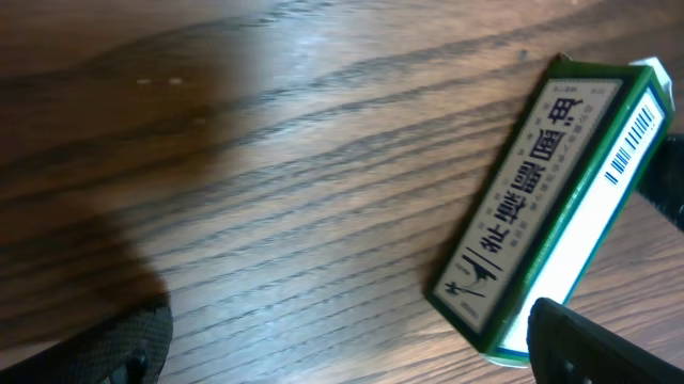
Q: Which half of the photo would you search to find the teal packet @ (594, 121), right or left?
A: Right.
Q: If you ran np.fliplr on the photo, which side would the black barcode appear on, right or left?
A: Left.
